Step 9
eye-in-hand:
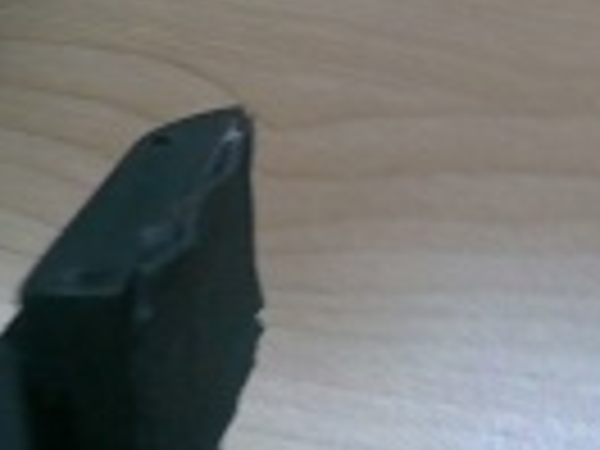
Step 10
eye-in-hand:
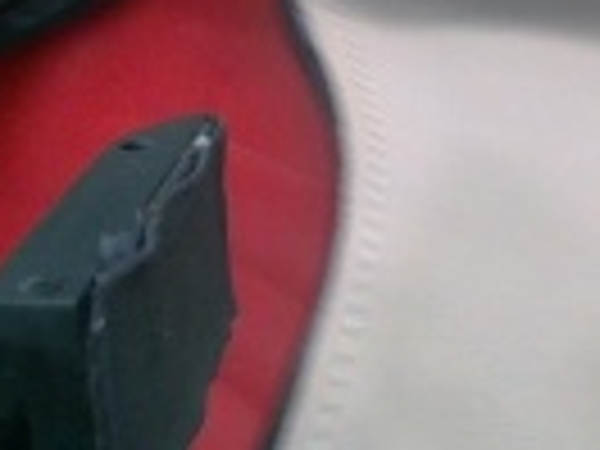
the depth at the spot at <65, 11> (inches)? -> 7.5 inches
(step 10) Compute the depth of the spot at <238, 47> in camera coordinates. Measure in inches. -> 7.0 inches
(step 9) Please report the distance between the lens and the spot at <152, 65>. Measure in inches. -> 9.0 inches
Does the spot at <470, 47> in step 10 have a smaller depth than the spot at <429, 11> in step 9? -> Yes
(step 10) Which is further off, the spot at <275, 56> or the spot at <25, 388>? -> The spot at <275, 56>
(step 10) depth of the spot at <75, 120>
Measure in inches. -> 7.7 inches
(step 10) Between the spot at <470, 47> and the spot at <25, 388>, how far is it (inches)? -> 3.7 inches
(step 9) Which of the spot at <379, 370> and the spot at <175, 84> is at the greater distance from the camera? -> The spot at <175, 84>
